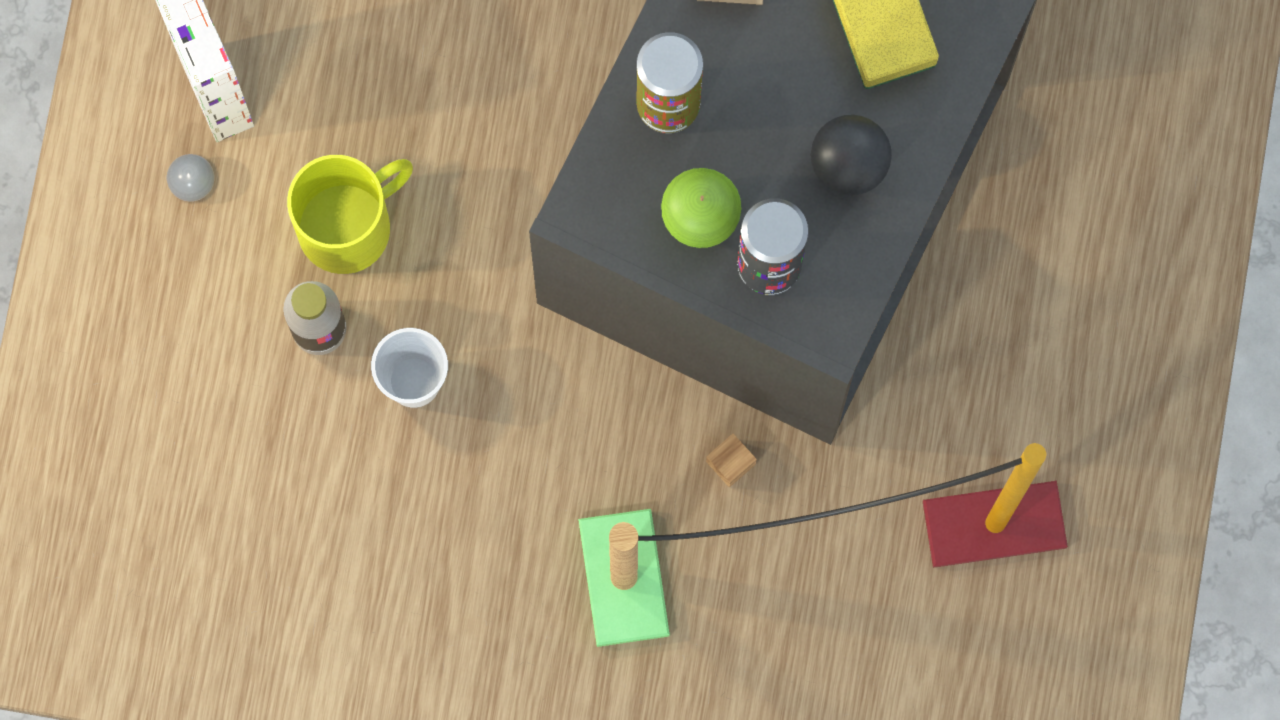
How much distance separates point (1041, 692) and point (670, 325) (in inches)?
18.95

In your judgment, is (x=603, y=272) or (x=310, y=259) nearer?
(x=603, y=272)

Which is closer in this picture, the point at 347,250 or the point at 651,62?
the point at 651,62

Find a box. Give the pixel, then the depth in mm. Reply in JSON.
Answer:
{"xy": [206, 66], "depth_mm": 3650}

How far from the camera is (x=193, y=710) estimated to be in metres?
3.75

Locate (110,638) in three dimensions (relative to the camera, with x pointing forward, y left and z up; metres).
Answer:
(3.767, 0.469, -0.247)

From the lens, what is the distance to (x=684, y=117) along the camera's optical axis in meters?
3.50

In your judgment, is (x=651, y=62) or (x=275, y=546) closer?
(x=651, y=62)

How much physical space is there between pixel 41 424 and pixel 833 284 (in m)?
0.76

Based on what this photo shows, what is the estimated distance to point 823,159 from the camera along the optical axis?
11.419 ft

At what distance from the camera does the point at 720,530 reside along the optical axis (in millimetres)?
3577

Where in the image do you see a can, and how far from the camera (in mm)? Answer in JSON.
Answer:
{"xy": [772, 246], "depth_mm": 3386}

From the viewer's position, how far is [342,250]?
3.73 meters

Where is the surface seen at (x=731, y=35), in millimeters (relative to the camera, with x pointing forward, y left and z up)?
(3556, -77, 271)

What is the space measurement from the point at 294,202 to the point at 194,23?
198mm

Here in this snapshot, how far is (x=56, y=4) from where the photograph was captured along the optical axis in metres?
4.77

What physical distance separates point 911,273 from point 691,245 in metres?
0.38

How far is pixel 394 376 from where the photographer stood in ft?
12.49

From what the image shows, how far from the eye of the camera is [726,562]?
12.403 feet
